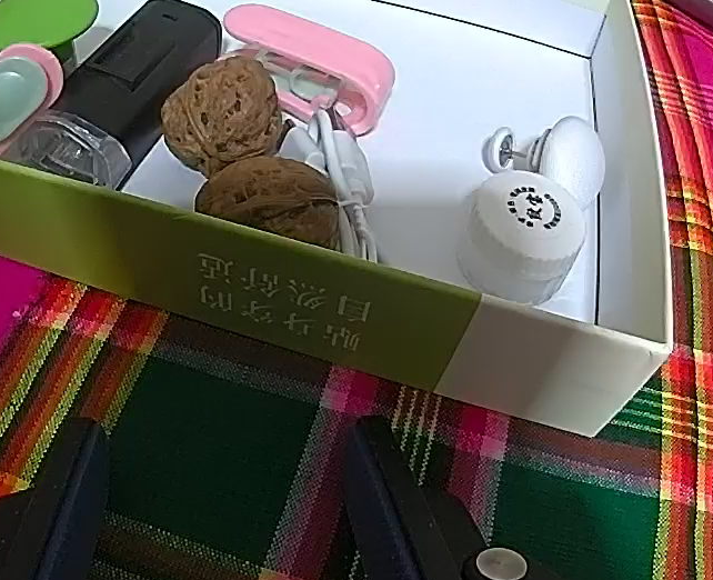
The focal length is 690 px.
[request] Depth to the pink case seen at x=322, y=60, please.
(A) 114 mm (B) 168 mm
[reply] (B)
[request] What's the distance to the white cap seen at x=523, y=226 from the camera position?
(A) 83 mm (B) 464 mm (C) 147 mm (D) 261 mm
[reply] (C)
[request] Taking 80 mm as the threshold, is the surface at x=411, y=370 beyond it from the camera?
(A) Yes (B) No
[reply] (A)
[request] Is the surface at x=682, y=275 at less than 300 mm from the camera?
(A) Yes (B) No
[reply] (A)
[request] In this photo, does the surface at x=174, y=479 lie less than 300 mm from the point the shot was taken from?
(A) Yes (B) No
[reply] (A)
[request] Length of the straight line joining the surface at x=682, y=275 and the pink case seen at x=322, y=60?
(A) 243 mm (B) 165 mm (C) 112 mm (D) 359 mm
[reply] (C)
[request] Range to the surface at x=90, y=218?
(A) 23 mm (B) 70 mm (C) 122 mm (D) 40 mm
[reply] (C)
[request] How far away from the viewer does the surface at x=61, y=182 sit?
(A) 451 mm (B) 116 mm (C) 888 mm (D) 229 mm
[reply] (B)
